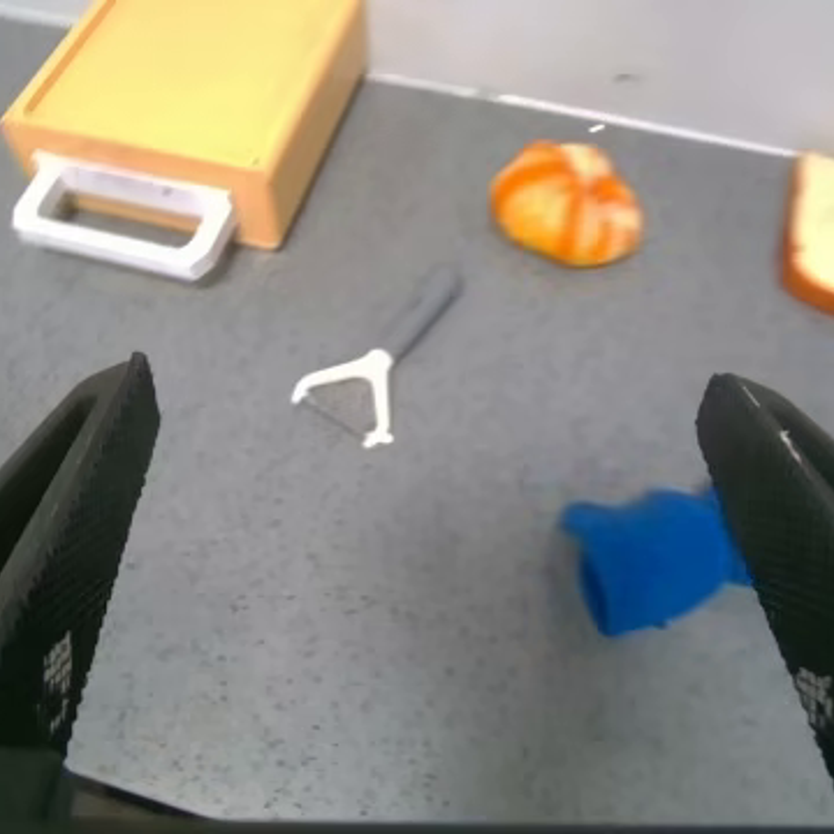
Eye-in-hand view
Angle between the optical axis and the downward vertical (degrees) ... 29°
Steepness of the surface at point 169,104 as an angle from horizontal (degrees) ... 1°
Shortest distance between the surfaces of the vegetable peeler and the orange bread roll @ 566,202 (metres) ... 0.05 m
